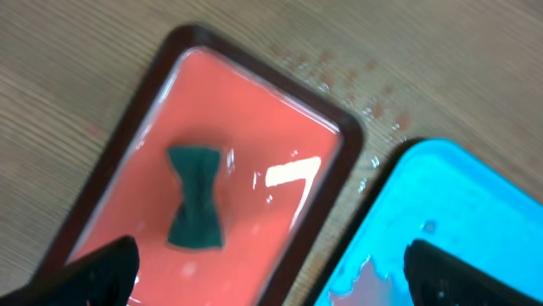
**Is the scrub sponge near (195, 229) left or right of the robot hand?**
I'm going with left.

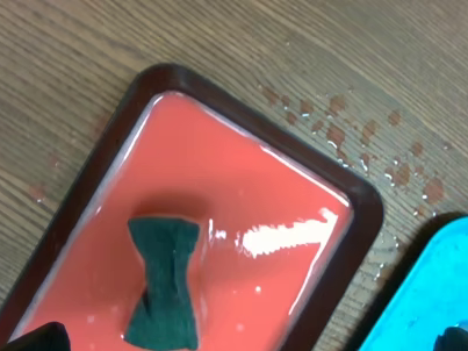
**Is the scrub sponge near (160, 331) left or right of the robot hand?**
I'm going with left.

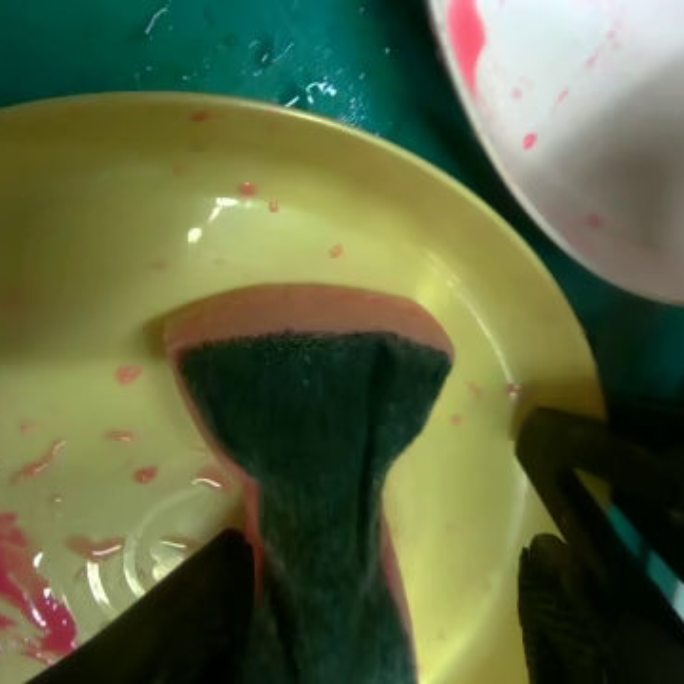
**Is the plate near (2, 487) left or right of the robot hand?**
I'm going with left.

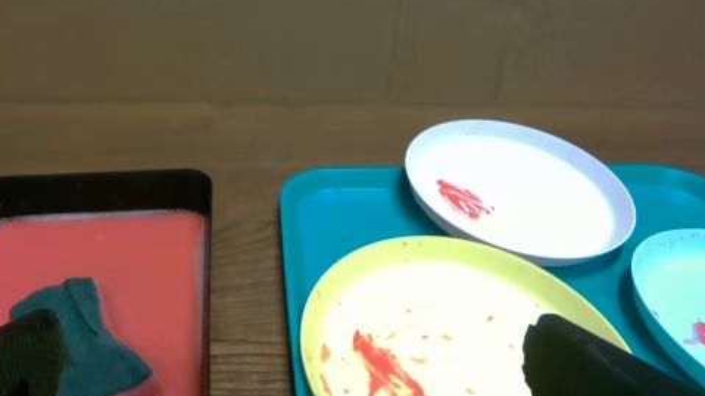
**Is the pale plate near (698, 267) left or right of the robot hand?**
I'm going with right.

